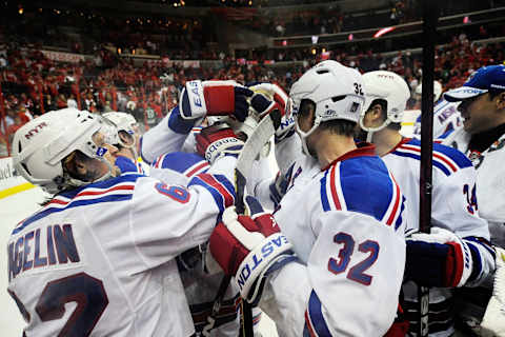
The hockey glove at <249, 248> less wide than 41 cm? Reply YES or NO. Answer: YES.
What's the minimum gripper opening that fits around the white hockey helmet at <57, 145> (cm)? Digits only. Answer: 22
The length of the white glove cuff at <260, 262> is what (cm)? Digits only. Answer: 17
